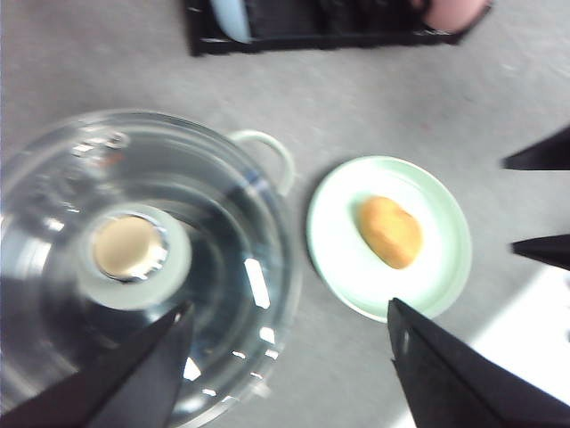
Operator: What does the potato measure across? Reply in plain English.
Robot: 2.3 inches or so.
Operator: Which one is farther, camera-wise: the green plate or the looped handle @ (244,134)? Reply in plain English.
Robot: It's the green plate.
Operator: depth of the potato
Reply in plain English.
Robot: About 17.9 inches.
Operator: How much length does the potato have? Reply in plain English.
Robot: 3.4 inches or so.
